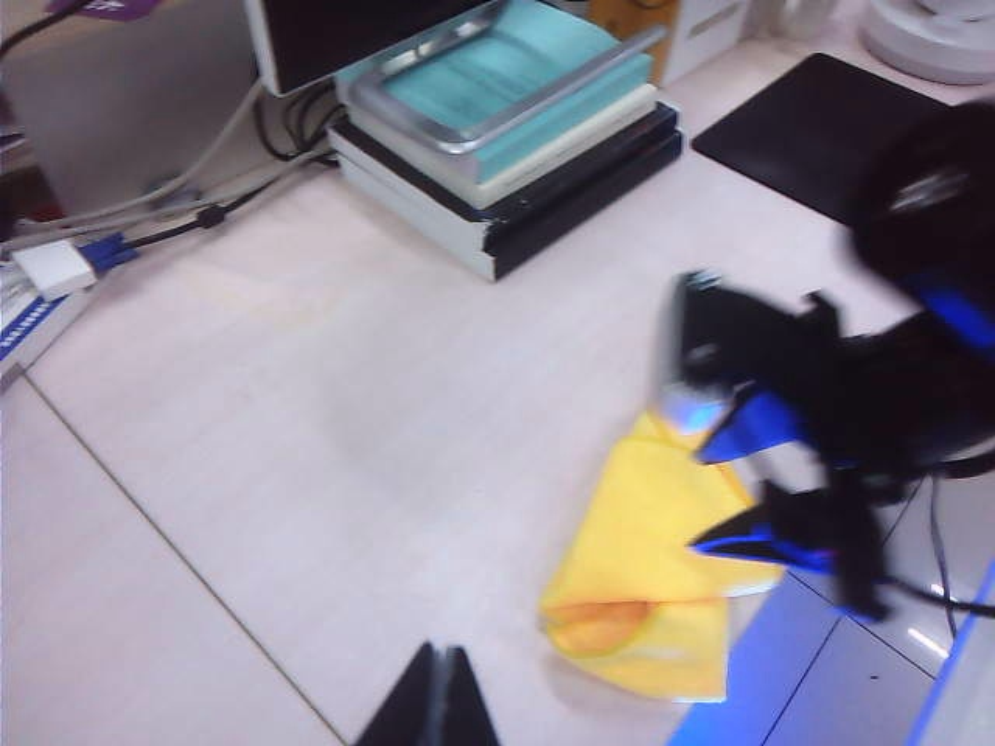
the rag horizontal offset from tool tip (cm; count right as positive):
9.2
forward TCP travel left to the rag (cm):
24.6
